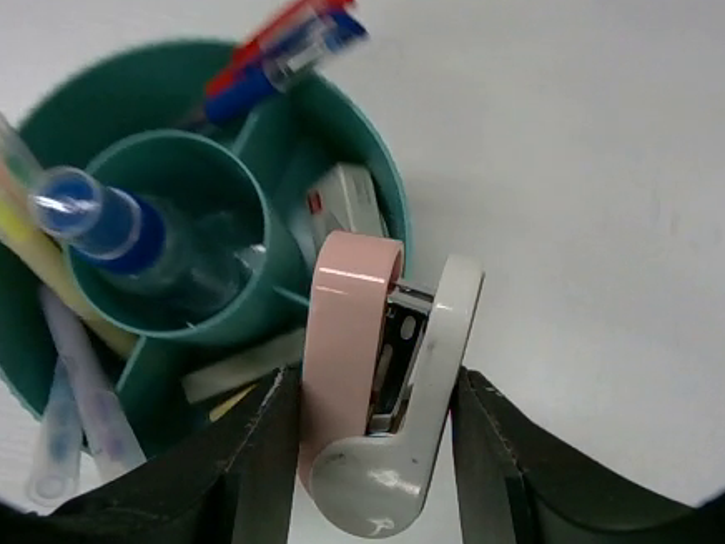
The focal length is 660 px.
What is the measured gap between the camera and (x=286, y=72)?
212 mm

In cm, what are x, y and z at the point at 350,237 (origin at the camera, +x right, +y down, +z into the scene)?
(-0.3, -0.7, 13.6)

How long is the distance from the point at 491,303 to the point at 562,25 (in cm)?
14.4

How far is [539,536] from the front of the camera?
63 millimetres

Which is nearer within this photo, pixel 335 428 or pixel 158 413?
pixel 335 428

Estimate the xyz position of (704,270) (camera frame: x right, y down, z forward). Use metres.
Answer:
(0.163, -0.001, 0.308)

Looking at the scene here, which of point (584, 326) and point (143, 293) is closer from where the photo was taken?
point (143, 293)

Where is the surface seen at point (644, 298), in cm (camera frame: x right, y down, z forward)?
(13.3, 1.3, 30.6)

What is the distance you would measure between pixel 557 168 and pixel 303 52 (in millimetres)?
159

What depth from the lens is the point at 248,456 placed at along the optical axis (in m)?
0.092

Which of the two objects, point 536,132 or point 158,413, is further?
point 536,132

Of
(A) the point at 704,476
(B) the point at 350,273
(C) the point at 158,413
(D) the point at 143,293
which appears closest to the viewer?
(B) the point at 350,273

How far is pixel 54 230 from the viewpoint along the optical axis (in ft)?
0.506

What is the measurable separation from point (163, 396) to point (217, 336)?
2.08 inches

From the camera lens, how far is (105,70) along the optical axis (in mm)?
235

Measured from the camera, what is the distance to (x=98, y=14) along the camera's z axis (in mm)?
332

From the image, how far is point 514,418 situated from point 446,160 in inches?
8.86

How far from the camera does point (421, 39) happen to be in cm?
32.7

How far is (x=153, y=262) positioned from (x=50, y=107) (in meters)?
0.082

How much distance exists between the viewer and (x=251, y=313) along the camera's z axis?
20.9 centimetres

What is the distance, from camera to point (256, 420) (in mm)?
108

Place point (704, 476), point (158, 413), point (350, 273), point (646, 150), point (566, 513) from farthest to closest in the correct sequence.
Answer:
point (646, 150), point (704, 476), point (158, 413), point (350, 273), point (566, 513)

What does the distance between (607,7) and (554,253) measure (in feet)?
0.423
